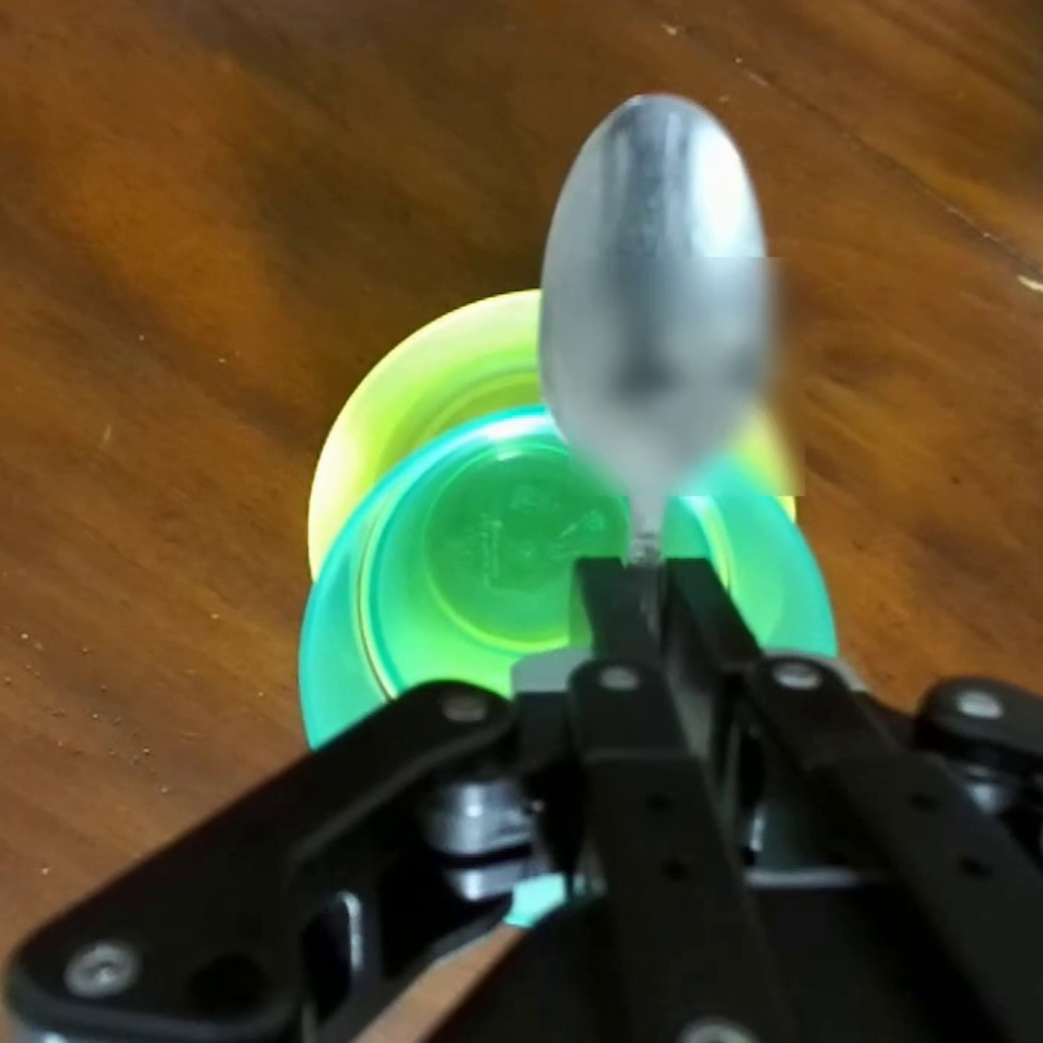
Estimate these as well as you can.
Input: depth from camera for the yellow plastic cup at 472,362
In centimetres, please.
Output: 26.8
